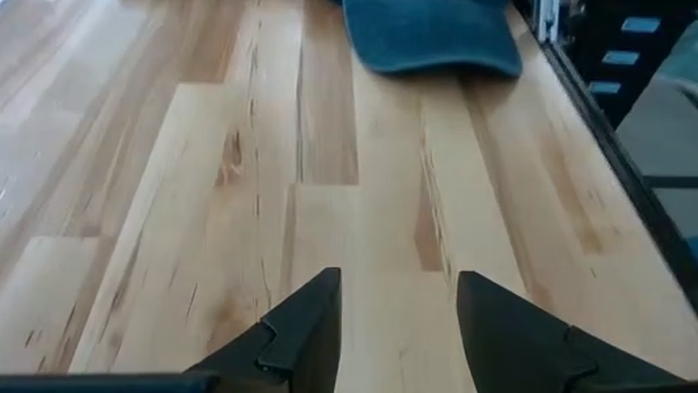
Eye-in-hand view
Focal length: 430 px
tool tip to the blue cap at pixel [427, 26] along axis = 0.27 meters
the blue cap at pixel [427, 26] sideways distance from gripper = right: 0.03 meters
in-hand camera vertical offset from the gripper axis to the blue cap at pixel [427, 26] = up: 0.08 meters
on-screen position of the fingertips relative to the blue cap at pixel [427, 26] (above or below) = below
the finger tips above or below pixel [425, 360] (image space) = above
